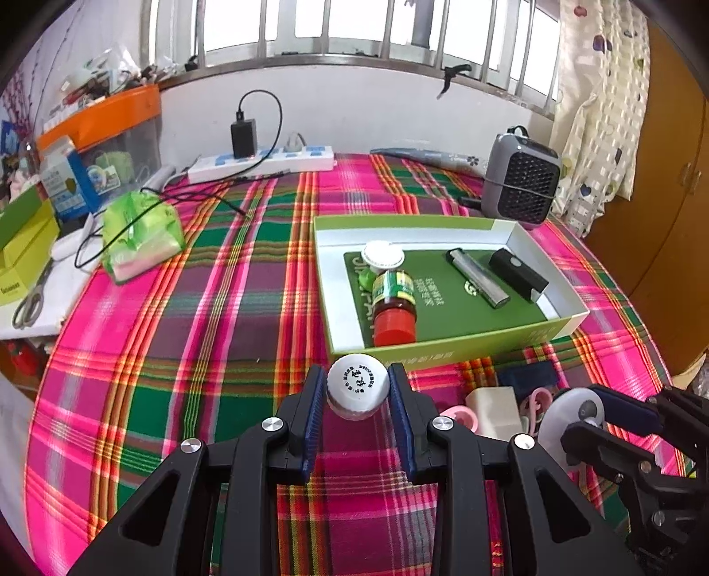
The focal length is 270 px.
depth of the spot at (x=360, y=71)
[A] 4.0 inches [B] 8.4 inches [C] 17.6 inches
C
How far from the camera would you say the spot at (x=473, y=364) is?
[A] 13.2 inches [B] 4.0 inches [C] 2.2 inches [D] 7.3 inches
D
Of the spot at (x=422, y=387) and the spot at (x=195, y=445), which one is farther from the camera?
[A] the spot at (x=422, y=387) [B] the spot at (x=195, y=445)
A
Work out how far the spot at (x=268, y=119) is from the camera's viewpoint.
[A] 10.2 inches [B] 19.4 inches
B
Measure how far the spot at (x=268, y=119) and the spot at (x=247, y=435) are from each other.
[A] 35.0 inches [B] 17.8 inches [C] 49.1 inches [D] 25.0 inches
D
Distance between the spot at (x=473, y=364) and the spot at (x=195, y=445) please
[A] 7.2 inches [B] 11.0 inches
A
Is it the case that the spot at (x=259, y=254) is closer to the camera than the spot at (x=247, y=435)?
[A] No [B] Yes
A
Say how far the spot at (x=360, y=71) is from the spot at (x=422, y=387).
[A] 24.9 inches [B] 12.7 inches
A
